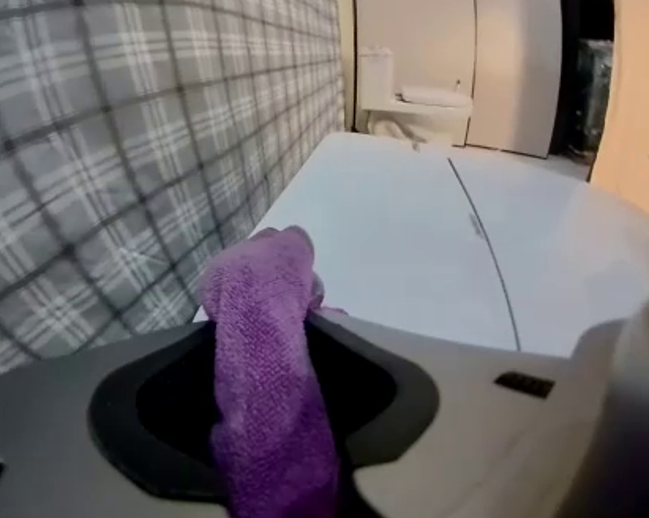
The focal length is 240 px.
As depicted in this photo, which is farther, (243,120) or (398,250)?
(243,120)

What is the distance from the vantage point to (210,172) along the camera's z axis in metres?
0.226

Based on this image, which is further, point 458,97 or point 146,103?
point 458,97

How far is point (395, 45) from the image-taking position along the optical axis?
129.0 cm

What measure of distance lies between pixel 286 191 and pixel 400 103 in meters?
1.211

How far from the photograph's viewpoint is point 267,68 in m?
0.290

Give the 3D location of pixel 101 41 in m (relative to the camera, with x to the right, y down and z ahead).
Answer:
(-0.148, -0.146, 0.071)

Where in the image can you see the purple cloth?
[264,401]

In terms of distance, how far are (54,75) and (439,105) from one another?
1441 millimetres

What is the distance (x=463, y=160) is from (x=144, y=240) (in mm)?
410

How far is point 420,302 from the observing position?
5.83 inches

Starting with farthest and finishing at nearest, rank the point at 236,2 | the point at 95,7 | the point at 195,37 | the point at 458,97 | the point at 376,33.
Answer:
the point at 376,33 → the point at 458,97 → the point at 236,2 → the point at 195,37 → the point at 95,7

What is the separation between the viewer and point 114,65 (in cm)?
8.9

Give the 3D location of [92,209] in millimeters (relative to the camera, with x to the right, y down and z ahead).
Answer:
(-166, -28, 118)

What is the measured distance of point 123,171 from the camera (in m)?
0.132

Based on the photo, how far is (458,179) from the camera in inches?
10.70

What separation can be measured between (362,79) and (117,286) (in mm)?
1342

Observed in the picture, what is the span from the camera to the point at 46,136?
0.227 feet
